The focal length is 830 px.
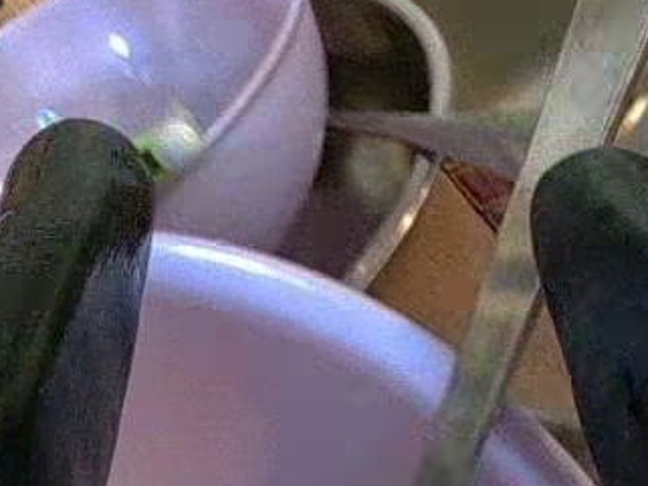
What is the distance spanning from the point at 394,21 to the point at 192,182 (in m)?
0.094

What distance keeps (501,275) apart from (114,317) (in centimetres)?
5.2

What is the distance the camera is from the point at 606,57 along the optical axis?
0.128 metres

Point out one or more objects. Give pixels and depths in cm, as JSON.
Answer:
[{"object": "metal spoon handle", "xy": [572, 101], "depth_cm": 12.6}]

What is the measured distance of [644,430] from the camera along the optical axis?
0.078 meters

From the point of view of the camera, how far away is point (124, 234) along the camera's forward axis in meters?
0.086

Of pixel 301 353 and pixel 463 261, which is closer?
pixel 301 353

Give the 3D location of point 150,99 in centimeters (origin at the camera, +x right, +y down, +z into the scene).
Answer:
(-5.2, -4.3, 23.8)

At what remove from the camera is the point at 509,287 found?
10.7 cm

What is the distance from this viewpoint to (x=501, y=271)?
0.358ft

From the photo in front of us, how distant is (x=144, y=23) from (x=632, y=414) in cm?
20.4

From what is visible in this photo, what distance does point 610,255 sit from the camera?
0.084 metres

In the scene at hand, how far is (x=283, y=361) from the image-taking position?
11.2 cm

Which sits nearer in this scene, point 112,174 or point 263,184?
point 112,174

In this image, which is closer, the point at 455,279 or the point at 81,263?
the point at 81,263

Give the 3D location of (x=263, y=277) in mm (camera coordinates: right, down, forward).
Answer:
(-8, 4, 109)

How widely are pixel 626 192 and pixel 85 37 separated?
0.204 metres

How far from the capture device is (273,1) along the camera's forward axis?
20.7 cm
